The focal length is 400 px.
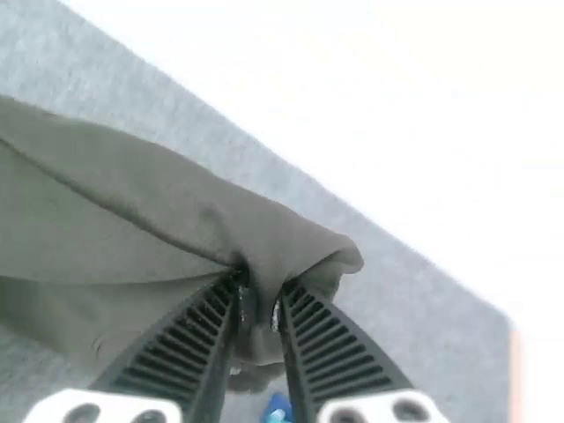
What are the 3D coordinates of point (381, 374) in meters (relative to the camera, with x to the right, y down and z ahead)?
(0.020, 0.035, 0.087)

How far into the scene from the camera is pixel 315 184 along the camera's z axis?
20.69 inches

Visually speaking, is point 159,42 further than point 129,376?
Yes

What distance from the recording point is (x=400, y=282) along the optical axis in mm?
528

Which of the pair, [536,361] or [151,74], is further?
[536,361]

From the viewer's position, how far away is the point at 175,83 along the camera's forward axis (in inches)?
19.11

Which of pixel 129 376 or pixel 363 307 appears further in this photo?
pixel 363 307

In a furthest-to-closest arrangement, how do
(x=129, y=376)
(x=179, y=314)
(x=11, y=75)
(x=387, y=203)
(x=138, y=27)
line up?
(x=387, y=203) → (x=138, y=27) → (x=11, y=75) → (x=179, y=314) → (x=129, y=376)

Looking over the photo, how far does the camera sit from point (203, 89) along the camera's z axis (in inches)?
19.50

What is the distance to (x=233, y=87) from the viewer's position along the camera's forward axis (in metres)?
0.485

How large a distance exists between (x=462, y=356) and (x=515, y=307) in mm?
167

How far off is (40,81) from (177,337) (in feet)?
1.372

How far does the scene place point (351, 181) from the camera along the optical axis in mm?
532

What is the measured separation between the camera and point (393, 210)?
0.548 meters

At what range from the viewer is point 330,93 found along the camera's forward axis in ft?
1.471

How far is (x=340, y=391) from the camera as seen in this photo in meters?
0.083

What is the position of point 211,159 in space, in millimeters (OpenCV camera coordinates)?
(-92, -62, 465)

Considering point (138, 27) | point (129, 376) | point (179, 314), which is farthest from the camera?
point (138, 27)

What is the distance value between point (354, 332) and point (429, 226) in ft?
1.590

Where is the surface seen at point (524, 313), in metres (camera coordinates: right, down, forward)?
(0.370, 0.159, 0.628)

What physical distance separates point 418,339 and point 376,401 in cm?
46.4

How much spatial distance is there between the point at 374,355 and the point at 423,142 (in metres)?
0.399

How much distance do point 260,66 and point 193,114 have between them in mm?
99
